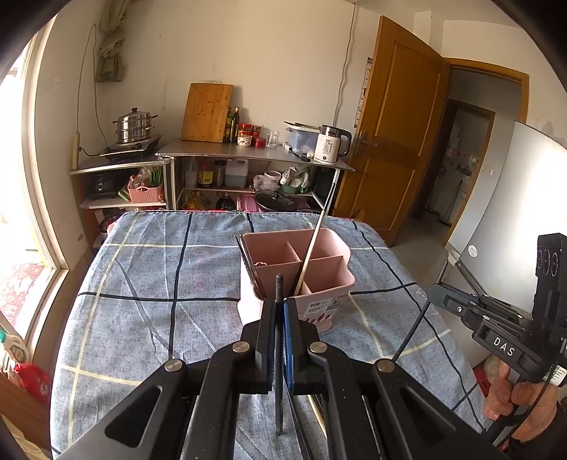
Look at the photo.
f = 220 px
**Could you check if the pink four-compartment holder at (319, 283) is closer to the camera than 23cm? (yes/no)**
no

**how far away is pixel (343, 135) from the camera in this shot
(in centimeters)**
around 117.9cm

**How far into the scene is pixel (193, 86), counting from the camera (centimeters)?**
around 110.9cm

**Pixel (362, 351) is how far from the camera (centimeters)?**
around 31.6cm

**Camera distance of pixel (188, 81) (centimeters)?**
around 109.0cm

